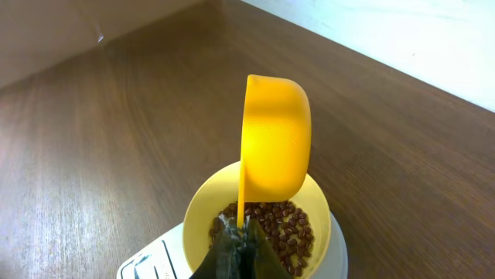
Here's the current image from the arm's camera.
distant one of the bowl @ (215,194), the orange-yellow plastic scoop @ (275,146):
bowl
